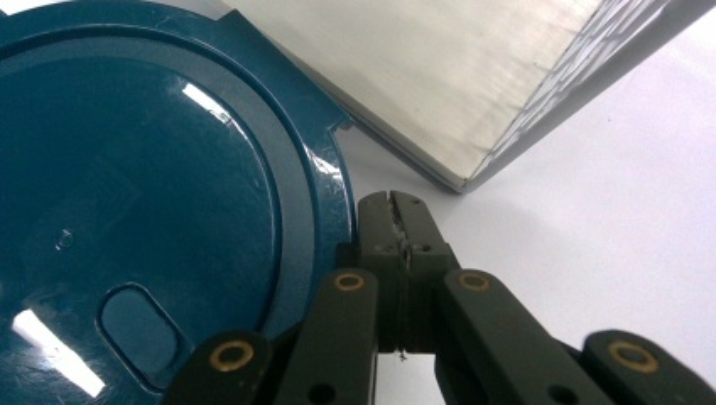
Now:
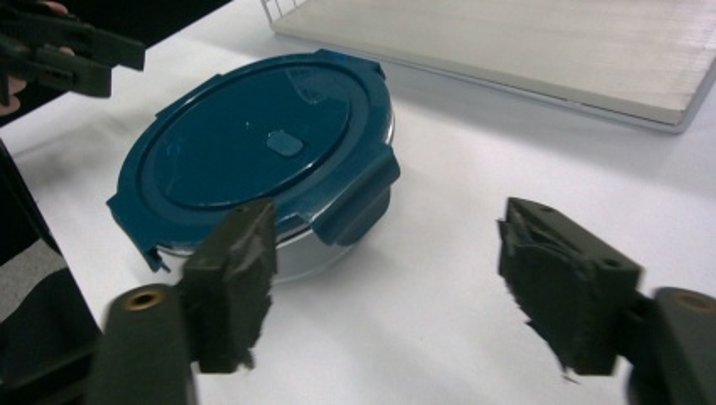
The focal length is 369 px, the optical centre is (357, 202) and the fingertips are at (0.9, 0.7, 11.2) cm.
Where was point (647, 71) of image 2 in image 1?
[459, 91]
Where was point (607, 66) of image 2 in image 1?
[421, 70]
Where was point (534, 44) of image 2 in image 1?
out of view
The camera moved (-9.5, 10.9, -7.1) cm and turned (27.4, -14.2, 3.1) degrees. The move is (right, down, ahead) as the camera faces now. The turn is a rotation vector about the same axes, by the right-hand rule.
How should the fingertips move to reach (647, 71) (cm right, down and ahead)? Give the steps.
Match in image 1: (459, 91)
Lens distortion: small
Without the rotation = (459, 91) rotated by (-27.4, 14.2, -3.1) degrees = (561, 262)
Disparity in y = 262 − 71 = 191 px
Pixels from centre = 262 − 202 = 60 px
Depth = (focal length × move down − pixels from centre × move ahead) ÷ disparity = (369 × 10.9 − 60 × (-7.1)) ÷ 191 = (4022.1 − (-426)) ÷ 191 = 4448.1 ÷ 191 = 23.3 cm
Right of the camera ≈ 18.6 cm
Down from the camera ≈ -8.4 cm
Offset = (right, down, depth) − fingertips = (18.6, -8.4, 23.3) − (0.9, 0.7, 11.2) = (17.7, -9.1, 12.1) cm
Would closing now pinch that exact spot? no
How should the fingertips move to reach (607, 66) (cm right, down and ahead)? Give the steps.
Match in image 1: (421, 70)
Lens distortion: small
Without the rotation = (421, 70) rotated by (-27.4, 14.2, -3.1) degrees = (514, 244)
Disparity in y = 244 − 66 = 178 px
Pixels from centre = 244 − 202 = 42 px
Depth = (focal length × move down − pixels from centre × move ahead) ÷ disparity = (369 × 10.9 − 42 × (-7.1)) ÷ 178 = (4022.1 − (-298.2)) ÷ 178 = 4320.3 ÷ 178 = 24.3 cm
Right of the camera ≈ 16.7 cm
Down from the camera ≈ -9.0 cm
Offset = (right, down, depth) − fingertips = (16.7, -9.0, 24.3) − (0.9, 0.7, 11.2) = (15.8, -9.7, 13.1) cm
Would closing now pinch that exact spot? no
